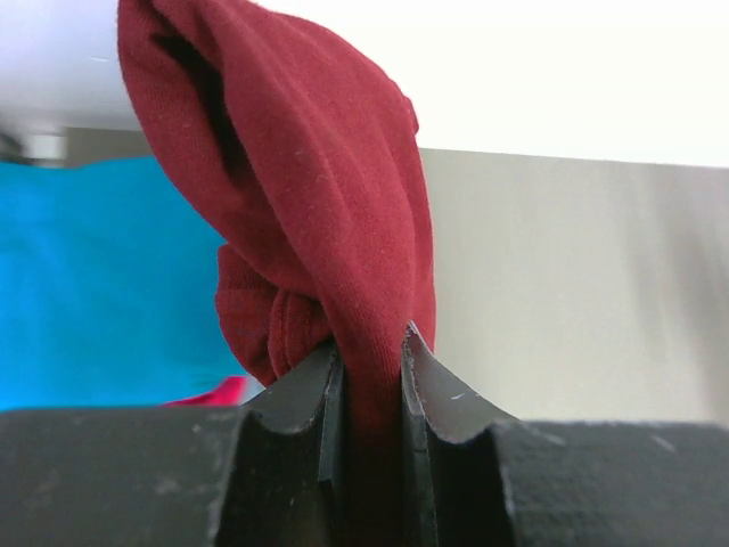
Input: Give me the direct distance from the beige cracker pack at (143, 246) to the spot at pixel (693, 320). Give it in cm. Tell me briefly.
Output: I don't see the beige cracker pack anywhere in the frame.
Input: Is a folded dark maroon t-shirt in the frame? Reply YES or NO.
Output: YES
